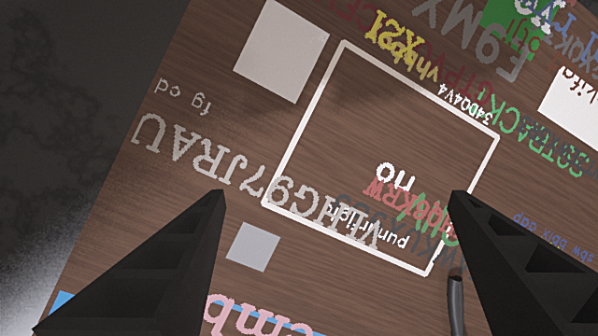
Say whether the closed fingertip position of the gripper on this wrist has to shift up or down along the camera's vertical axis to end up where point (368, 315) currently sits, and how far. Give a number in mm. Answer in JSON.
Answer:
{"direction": "down", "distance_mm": 71}

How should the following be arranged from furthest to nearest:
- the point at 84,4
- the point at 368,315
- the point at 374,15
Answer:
the point at 368,315, the point at 374,15, the point at 84,4

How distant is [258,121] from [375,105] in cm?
5.9

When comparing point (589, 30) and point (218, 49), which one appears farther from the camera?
point (589, 30)

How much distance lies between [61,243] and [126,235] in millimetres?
27

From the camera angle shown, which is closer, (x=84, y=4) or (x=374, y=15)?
(x=84, y=4)

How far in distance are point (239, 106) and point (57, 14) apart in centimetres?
7.9

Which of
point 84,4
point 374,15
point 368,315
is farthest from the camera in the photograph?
point 368,315

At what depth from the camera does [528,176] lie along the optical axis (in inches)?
7.97

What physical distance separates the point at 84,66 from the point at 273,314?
14.4cm

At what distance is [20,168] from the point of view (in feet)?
0.480

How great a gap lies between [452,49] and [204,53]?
0.403 ft

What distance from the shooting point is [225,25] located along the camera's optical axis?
0.154 m

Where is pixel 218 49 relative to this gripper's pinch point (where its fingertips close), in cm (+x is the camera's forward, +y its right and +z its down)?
(3.4, -4.8, -6.3)

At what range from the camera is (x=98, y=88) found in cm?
14.8

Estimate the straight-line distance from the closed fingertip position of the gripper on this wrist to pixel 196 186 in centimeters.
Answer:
7.3

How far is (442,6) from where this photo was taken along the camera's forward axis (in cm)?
17.5

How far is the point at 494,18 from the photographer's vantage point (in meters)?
0.182

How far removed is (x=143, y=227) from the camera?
0.160 metres

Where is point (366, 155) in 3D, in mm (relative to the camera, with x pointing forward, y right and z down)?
(178, 34, -6)

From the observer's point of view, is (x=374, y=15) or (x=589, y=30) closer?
(x=374, y=15)

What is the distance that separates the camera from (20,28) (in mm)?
139

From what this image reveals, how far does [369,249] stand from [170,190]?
0.345ft

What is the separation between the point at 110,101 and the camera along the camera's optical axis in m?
0.150

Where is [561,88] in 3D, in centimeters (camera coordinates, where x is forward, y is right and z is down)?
(19.8, 14.8, -4.5)

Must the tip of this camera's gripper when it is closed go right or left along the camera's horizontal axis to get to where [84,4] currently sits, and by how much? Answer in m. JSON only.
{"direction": "left", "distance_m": 0.099}

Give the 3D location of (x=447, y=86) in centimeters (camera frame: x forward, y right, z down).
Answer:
(18.2, 7.7, -4.2)
